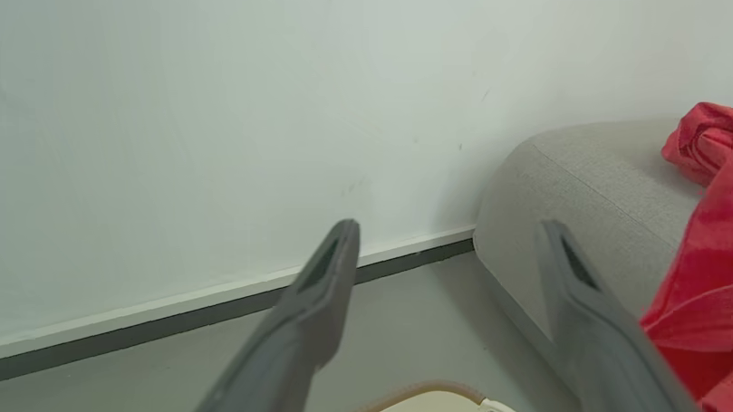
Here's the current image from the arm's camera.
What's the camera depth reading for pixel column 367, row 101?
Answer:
66.8 cm
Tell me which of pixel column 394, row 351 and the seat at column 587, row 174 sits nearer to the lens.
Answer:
the seat at column 587, row 174
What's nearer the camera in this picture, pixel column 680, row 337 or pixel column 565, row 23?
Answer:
pixel column 680, row 337
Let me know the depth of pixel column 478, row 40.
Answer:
69.3 cm
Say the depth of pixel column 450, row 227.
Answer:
89.6 cm
